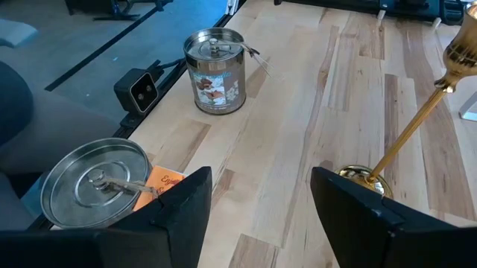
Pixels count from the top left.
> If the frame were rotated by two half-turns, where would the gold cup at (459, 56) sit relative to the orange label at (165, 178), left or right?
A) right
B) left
A
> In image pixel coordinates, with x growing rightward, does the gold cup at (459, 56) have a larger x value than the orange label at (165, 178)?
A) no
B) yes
B
